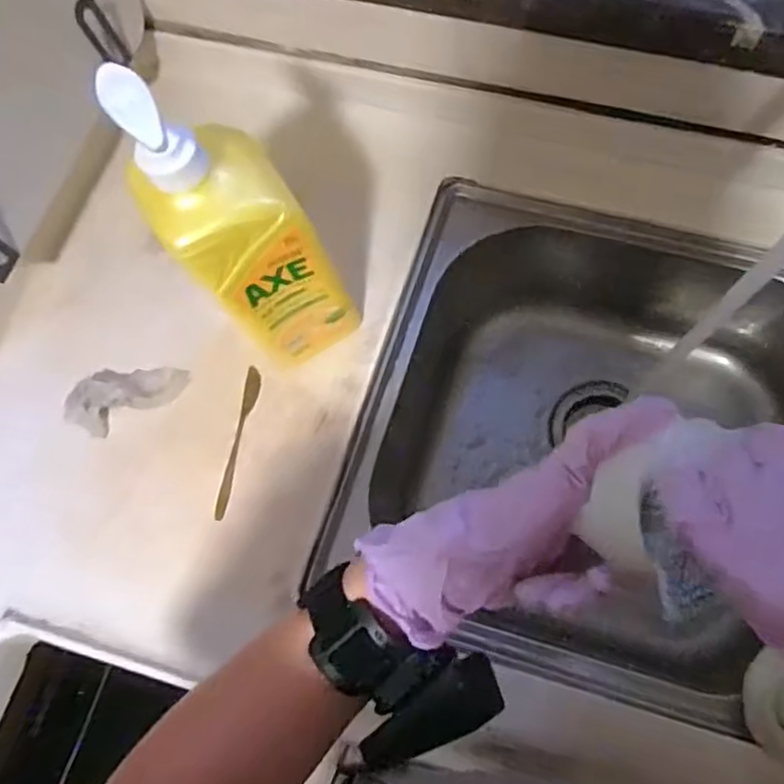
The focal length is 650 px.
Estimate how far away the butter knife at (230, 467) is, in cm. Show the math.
Opposite edges: (256, 367), (218, 522)
Real span across the view ~ 13.9 cm
Apparent span = sqrt((256 - 218)**2 + (522 - 367)**2) = 160 px
Distance from the camera = focal length * real span / apparent span = 650 * 13.9 / 160 = 56.5 cm
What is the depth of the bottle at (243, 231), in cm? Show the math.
Opposite edges: (108, 61), (308, 361)
Real span across the view ~ 25.5 cm
Apparent span = sqrt((308 - 108)**2 + (361 - 61)**2) = 361 px
Distance from the camera = focal length * real span / apparent span = 650 * 25.5 / 361 = 45.9 cm
